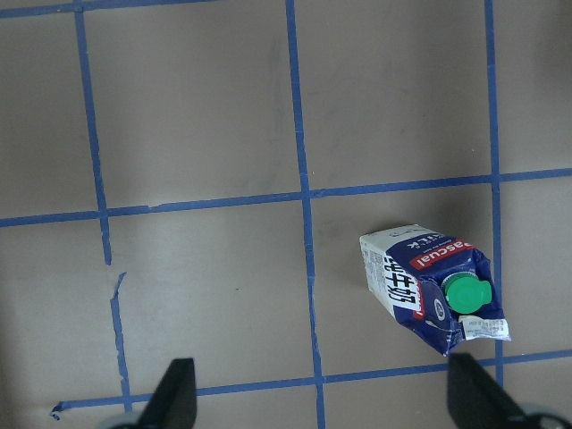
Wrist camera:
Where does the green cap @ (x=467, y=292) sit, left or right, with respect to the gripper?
right
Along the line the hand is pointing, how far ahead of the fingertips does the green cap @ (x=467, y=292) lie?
0.166 m
